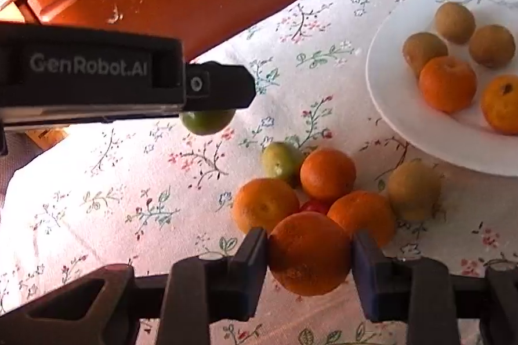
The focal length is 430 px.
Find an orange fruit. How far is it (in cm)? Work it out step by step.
Position in the image: (307, 247)
Edge pixels: (309, 211), (309, 296)
Size in the image = 296 − 211 = 85 px
True size ≈ 2.6 cm
Distance = focal length × true size / size in the image = 430 × 2.6 / 85 = 13.2 cm
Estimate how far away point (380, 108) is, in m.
0.247
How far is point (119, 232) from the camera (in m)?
0.269
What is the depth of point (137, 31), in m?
0.363
